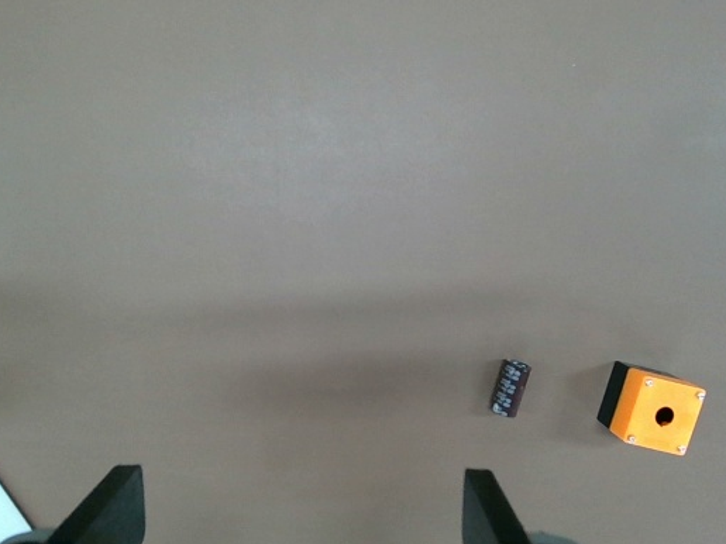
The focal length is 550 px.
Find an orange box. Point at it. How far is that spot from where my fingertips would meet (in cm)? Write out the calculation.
Where the fingertips would meet: pixel (308, 482), depth ≈ 16.4 cm
Orange box: pixel (649, 408), depth ≈ 58.7 cm
Forward = object depth - fingertip depth = 58.7 - 16.4 = 42.3 cm
Right of the fingertips ≈ 34.1 cm
Down from the fingertips ≈ 7.5 cm
Straight-line distance = sqrt(forward^2 + right^2 + down^2) = sqrt(42.3^2 + 34.1^2 + 7.5^2) = 54.8 cm
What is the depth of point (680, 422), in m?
0.59
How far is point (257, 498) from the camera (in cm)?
65.9
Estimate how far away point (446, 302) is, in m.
0.63
